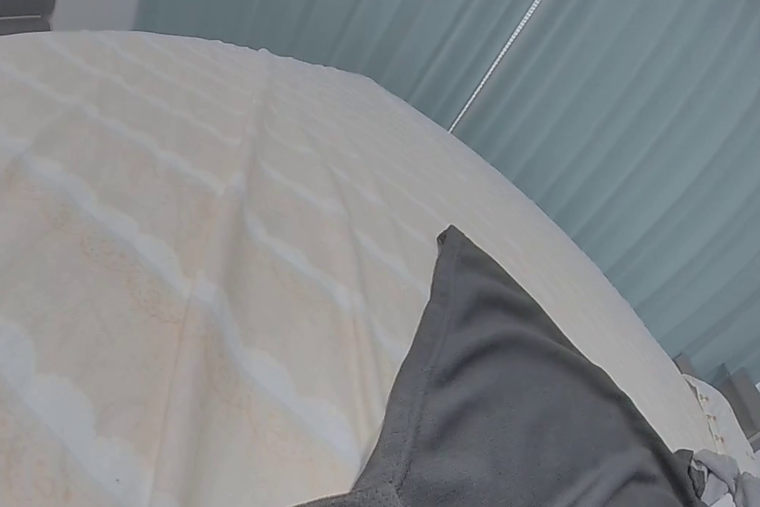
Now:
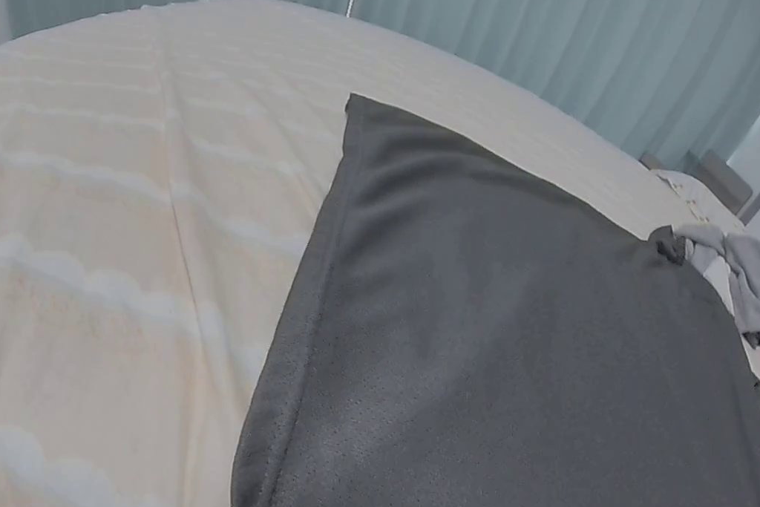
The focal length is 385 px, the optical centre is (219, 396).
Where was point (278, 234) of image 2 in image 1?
[303, 395]
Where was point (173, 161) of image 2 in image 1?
[214, 242]
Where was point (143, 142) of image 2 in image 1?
[190, 203]
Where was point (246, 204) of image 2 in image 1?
[279, 336]
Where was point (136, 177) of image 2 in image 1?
[160, 247]
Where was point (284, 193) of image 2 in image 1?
[330, 334]
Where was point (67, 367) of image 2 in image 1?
out of view
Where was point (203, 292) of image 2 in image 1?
[173, 463]
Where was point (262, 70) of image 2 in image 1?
[354, 161]
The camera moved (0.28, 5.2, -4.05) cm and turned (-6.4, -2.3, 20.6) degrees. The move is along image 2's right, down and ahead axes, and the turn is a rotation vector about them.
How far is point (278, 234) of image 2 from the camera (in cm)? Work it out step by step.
In image 1: (303, 395)
Lens distortion: too large to triangulate
Estimated depth ≈ 18.0 cm
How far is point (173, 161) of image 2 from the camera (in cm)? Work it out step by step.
In image 1: (214, 242)
Lens distortion: too large to triangulate
Estimated depth ≈ 20.2 cm
